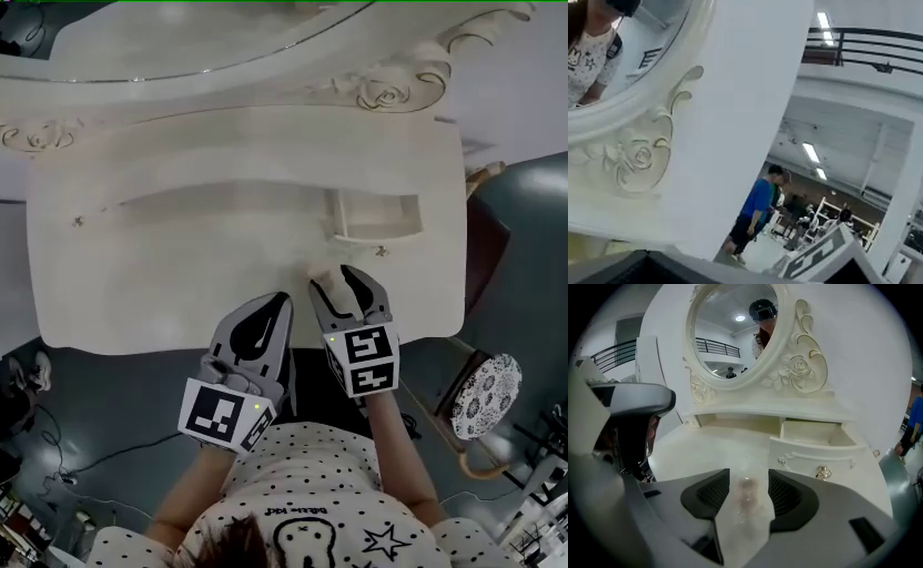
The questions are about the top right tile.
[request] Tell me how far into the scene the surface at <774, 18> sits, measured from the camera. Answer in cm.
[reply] 70.2 cm.
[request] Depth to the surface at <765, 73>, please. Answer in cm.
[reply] 72.1 cm.
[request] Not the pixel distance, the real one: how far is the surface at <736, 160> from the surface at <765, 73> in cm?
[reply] 31.5 cm.
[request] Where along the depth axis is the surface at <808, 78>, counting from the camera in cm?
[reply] 305.8 cm.
